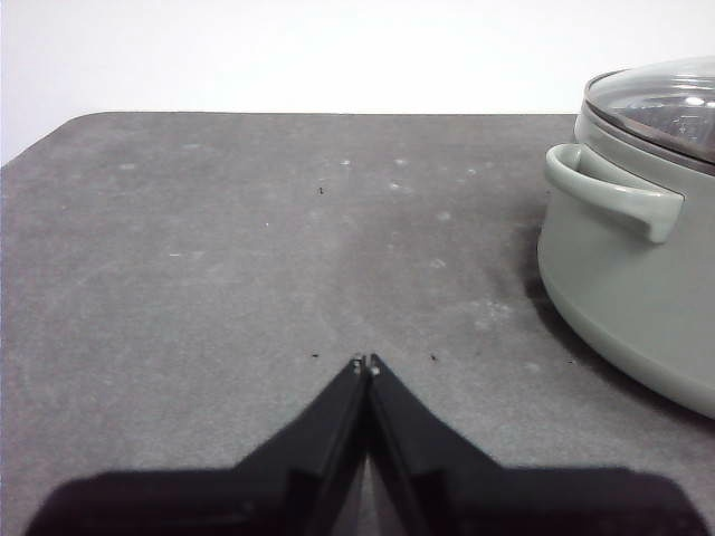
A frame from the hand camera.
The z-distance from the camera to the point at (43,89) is 727 millimeters.
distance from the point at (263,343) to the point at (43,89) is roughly 642 millimeters
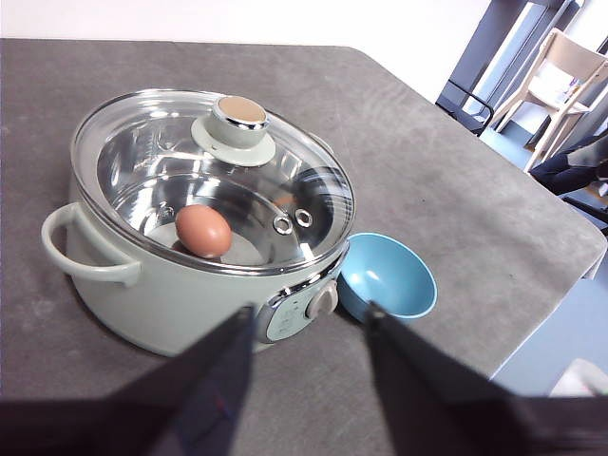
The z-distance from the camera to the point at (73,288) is 405 millimeters.
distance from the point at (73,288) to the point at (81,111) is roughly 299 millimeters
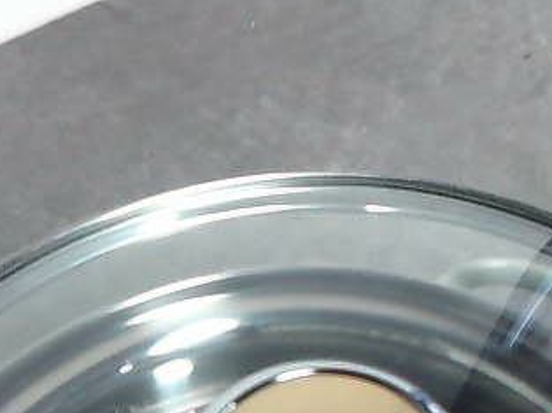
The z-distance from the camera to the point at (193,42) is 613 millimeters.
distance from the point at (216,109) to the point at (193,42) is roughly 84 millimeters
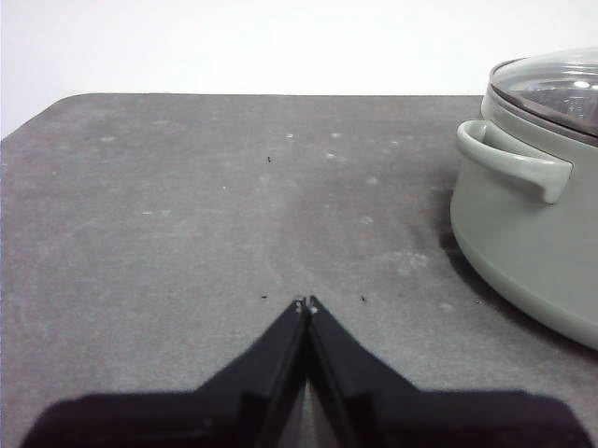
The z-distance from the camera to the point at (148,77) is 746 millimeters.
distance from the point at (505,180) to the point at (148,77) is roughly 669 millimeters
